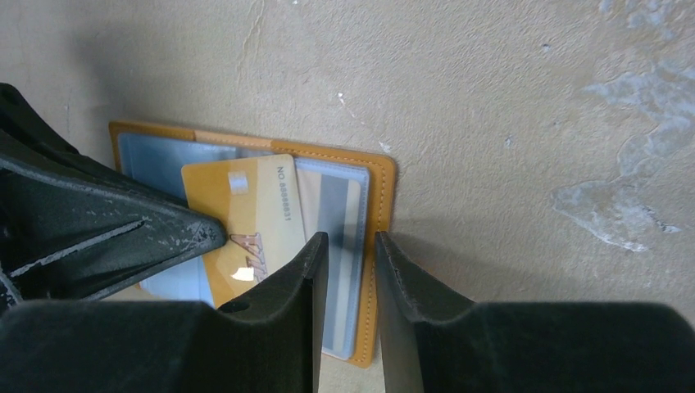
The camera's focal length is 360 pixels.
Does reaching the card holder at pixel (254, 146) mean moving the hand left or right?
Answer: It's left for the card holder at pixel (254, 146).
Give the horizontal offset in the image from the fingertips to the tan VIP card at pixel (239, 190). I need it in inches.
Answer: Should be 2.0 inches to the left.
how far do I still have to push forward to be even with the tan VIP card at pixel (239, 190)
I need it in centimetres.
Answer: The tan VIP card at pixel (239, 190): 2.5 centimetres.
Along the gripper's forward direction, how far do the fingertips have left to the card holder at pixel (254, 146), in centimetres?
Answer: Roughly 4.2 centimetres ahead of the tips.
